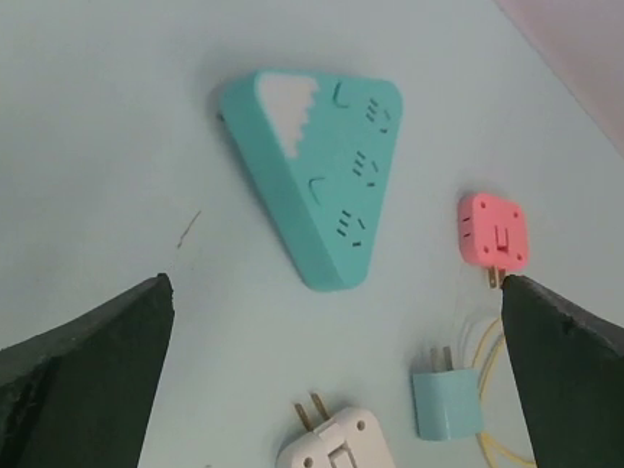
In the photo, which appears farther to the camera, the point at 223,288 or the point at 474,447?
the point at 474,447

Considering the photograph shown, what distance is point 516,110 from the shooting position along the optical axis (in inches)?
20.92

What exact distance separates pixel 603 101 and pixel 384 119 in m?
0.355

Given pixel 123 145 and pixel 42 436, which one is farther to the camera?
pixel 123 145

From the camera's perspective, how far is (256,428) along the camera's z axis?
1.022 feet

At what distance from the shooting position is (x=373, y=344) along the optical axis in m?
0.368

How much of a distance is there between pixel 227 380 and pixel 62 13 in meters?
0.218

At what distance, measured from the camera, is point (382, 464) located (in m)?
0.334

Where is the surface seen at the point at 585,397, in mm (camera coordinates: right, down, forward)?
(48, 29, 96)

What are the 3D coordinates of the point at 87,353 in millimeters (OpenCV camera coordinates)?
(-41, 22, 105)

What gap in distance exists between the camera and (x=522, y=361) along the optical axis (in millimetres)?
131

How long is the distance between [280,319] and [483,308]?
7.15 inches

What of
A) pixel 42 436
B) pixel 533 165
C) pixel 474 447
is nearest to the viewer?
pixel 42 436

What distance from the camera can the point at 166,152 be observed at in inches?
12.73

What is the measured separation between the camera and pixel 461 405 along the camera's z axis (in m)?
0.364

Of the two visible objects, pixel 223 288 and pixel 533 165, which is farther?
pixel 533 165

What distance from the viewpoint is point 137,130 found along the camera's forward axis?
317mm

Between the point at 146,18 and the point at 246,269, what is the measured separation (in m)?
0.161

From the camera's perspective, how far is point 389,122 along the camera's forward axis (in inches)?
14.84

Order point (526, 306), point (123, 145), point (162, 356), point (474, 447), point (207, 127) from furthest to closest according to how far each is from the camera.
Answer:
point (474, 447) > point (207, 127) > point (123, 145) > point (162, 356) > point (526, 306)

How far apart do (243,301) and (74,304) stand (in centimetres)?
9.0

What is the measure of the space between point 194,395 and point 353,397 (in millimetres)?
103

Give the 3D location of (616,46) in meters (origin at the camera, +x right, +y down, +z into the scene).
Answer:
(0.305, -0.188, 0.543)
